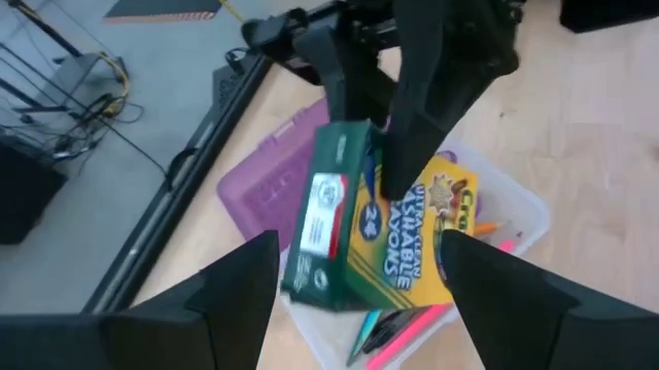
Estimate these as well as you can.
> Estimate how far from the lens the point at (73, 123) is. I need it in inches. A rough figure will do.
Around 96 in.
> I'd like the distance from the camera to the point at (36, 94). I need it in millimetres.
2603 mm or so.
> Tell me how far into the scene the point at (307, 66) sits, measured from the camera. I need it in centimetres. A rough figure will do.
The depth is 21 cm.
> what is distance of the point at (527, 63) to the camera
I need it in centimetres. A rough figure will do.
It's about 37 cm away.
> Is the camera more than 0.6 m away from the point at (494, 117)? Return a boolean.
False
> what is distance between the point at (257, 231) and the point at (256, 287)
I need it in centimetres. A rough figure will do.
Around 28 cm.
